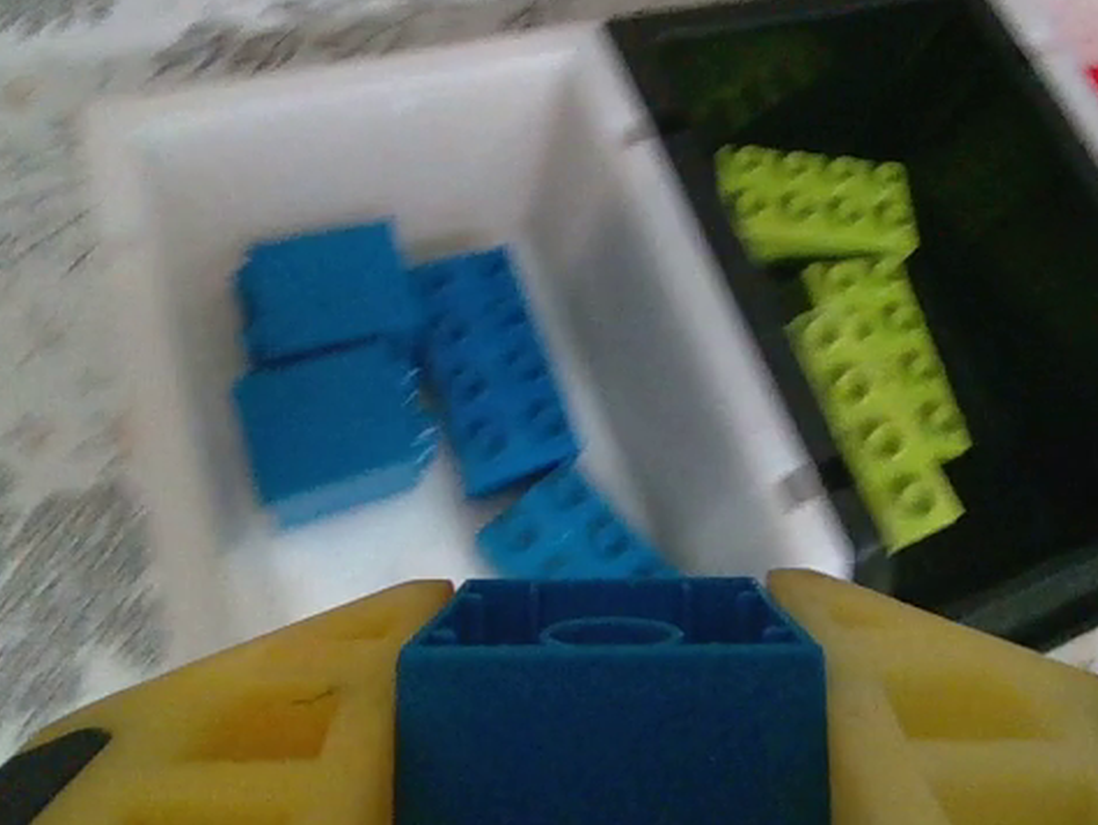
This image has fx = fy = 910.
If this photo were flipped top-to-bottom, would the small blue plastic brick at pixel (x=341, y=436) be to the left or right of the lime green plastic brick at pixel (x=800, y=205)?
left
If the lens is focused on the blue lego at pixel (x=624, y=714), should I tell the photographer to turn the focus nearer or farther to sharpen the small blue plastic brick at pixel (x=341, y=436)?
farther
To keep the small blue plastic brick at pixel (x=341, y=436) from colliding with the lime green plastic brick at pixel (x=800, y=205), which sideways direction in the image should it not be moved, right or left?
right
